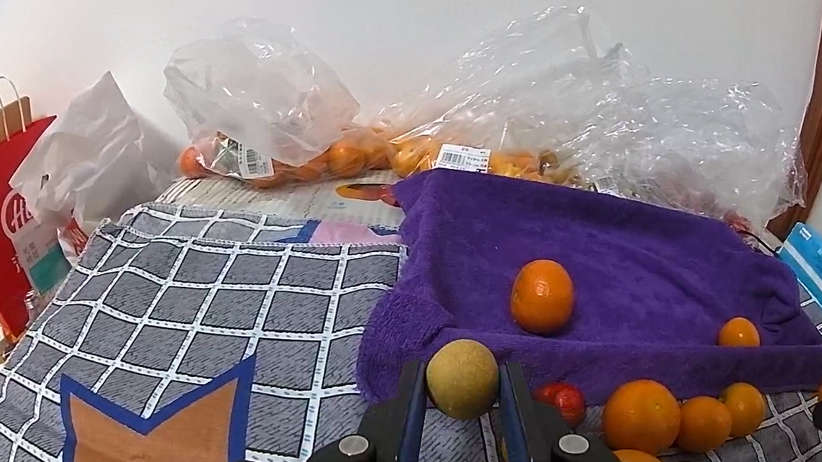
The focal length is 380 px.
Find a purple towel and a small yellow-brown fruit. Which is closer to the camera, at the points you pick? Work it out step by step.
Purple towel: at (658, 277), depth: about 30.0 cm
Small yellow-brown fruit: at (461, 372), depth: about 10.9 cm
Compare the depths: 10.9 < 30.0
Closer: small yellow-brown fruit
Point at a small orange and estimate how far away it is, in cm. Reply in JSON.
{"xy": [641, 414], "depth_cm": 15.4}
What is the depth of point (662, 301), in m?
0.272
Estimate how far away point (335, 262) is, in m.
0.255
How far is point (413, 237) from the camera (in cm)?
25.6
